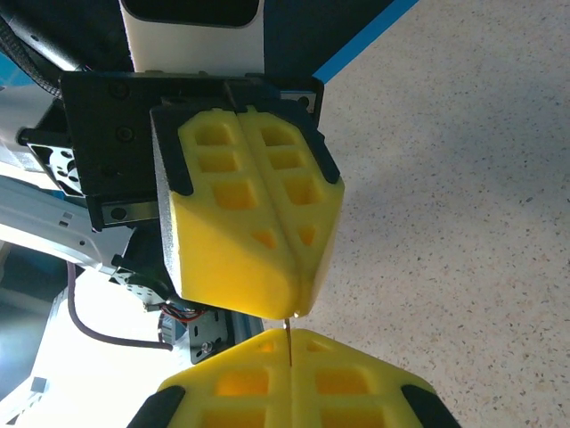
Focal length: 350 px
Checking: how far is the key seen at (288, 331) from my camera right now? Tell me briefly. Close to 3.4 inches.
Please determine how far apart the key seen at (288, 331) and point (405, 179) are. Tell me briefly. Looks like 13.4 inches.
Which is closer to where the photo was taken from, point (93, 251) or point (147, 170)? Tell me briefly. Going with point (147, 170).
Does point (176, 234) lie beyond 2 inches of the camera? Return a boolean. True
